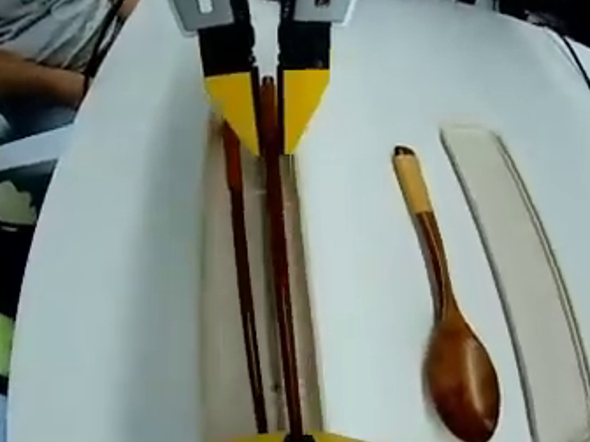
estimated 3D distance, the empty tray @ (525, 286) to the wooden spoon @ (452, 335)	0.07 m
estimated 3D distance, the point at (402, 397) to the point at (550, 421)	0.10 m
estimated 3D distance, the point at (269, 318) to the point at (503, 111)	0.28 m
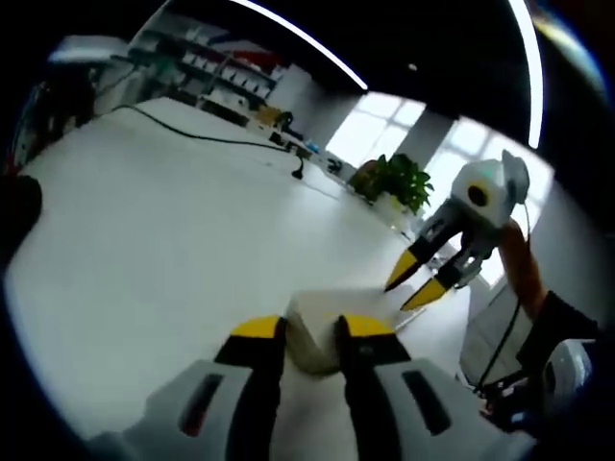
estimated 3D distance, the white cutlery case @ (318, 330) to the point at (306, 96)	5.55 m
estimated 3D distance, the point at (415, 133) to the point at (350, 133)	1.47 m
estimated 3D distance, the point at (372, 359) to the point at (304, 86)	5.58 m
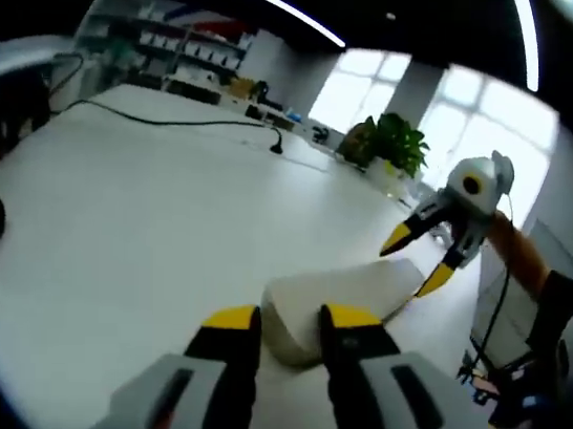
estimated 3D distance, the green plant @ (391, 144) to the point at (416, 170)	0.20 m
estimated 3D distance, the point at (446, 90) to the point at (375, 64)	1.45 m
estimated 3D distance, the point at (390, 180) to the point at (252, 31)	4.94 m
